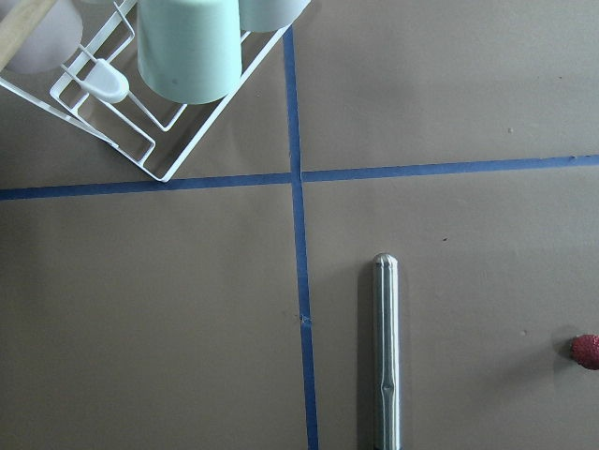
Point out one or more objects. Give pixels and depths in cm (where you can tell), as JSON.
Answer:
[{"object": "steel muddler", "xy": [386, 357], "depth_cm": 38.7}, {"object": "cup rack", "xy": [140, 141]}]

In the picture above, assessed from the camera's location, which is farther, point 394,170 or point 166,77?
point 394,170

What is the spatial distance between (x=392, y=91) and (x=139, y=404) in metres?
0.373

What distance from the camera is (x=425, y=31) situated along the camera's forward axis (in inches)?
16.24

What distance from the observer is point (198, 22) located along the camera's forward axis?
0.865 feet

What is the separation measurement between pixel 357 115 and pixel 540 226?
202mm

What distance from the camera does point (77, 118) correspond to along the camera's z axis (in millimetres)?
402

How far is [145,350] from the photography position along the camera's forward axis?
400 millimetres

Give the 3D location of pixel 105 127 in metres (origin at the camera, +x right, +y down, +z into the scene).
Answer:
(-0.180, -0.092, 0.402)

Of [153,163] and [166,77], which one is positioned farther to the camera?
[153,163]

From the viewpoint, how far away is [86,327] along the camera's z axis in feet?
1.310

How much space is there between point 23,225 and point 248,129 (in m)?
0.225

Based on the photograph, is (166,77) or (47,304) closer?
(166,77)

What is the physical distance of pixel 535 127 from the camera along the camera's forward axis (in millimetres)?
413

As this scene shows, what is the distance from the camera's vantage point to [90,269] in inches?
15.77

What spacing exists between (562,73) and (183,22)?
356 millimetres

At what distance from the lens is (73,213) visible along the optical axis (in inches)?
15.80

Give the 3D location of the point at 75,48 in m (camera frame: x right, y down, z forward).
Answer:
(-0.169, -0.135, 0.327)
